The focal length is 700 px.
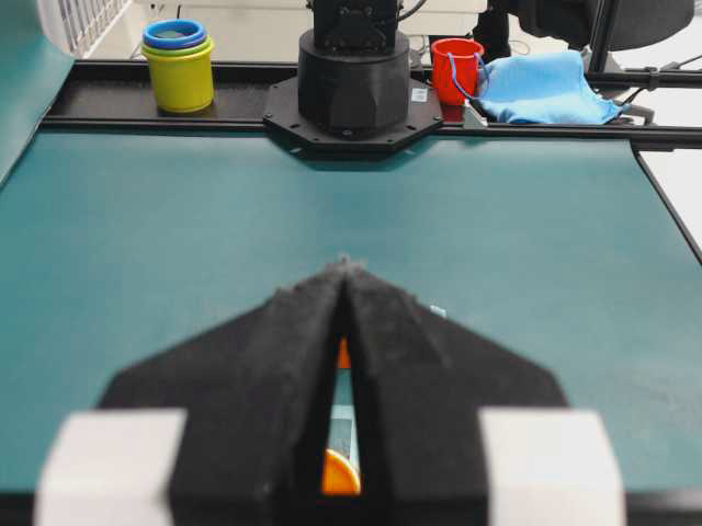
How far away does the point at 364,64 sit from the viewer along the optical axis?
621 mm

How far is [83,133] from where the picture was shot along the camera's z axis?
0.693 metres

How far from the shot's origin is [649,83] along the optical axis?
0.830 meters

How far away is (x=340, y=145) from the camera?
25.50 inches

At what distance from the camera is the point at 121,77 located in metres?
0.809

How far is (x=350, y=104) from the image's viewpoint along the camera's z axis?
25.44 inches
